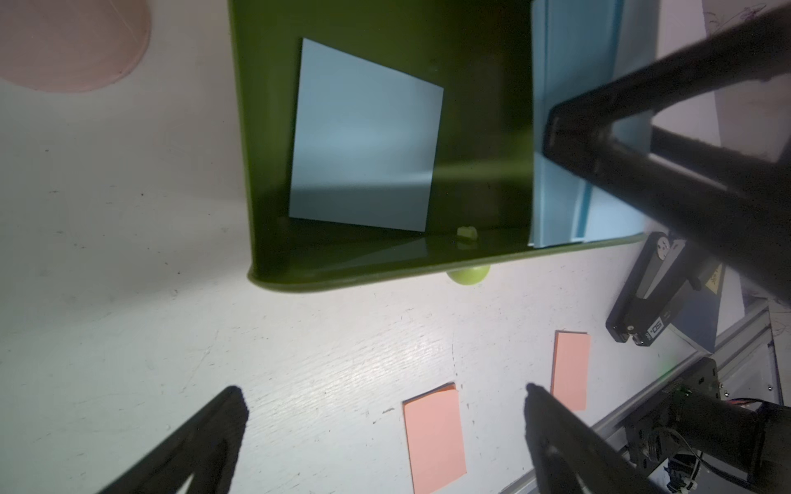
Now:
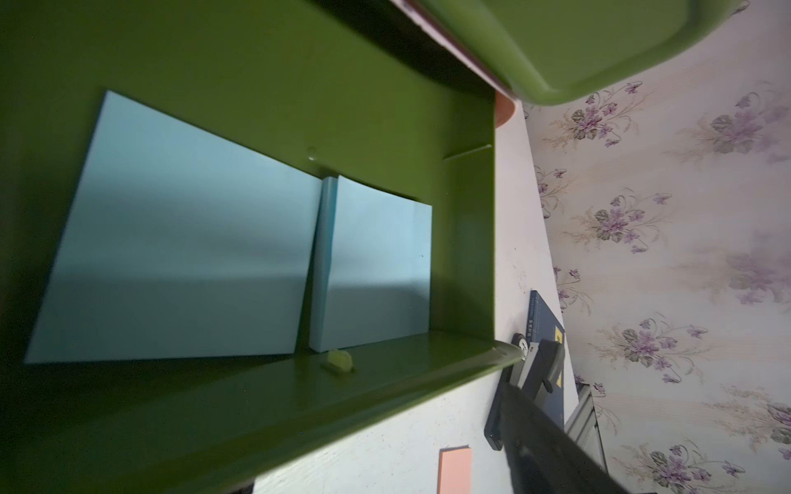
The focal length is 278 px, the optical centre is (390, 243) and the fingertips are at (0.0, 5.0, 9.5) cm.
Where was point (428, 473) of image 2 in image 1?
[544, 347]
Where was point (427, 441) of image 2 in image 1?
[542, 321]
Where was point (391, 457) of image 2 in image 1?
[509, 328]
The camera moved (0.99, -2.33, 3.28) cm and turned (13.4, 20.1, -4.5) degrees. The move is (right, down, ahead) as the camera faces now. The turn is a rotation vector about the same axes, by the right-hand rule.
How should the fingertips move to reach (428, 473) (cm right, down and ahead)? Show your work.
Same point in image 1: (544, 347)
Lens distortion: small, but non-square pixels can throw off triangulation
Depth ≈ 25.7 cm
Right of the camera ≈ 3.5 cm
Down from the camera ≈ 20.0 cm
From the fingertips = (right, down, depth) − fingertips = (3.5, 20.0, 25.7) − (0.0, 5.0, 9.5) = (3.5, 15.0, 16.2) cm
Between the fingers? no
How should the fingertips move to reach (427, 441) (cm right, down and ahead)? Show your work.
Same point in image 1: (542, 321)
Lens distortion: small, but non-square pixels can throw off triangulation
Depth ≈ 26.2 cm
Right of the camera ≈ 3.5 cm
Down from the camera ≈ 17.5 cm
From the fingertips = (right, down, depth) − fingertips = (3.5, 17.5, 26.2) − (0.0, 5.0, 9.5) = (3.5, 12.5, 16.7) cm
Between the fingers? no
